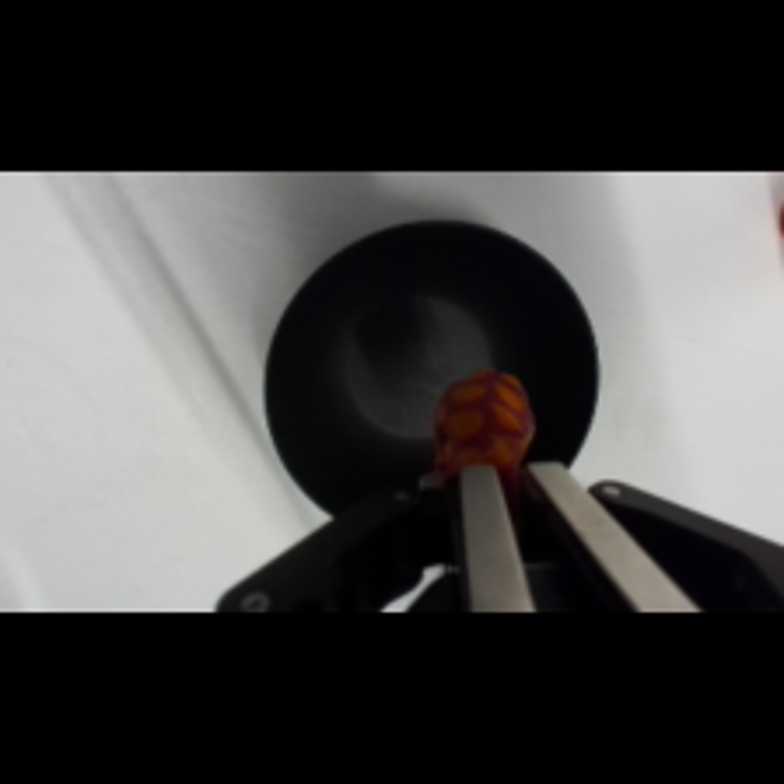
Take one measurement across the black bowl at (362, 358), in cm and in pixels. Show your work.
Real size ≈ 16.8 cm
Edges: (266, 391), (588, 323)
Size in the image = sqrt((588 - 266)^2 + (391 - 323)^2) = 329 px
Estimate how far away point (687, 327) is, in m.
0.283
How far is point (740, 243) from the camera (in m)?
0.271
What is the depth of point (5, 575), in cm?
30.1
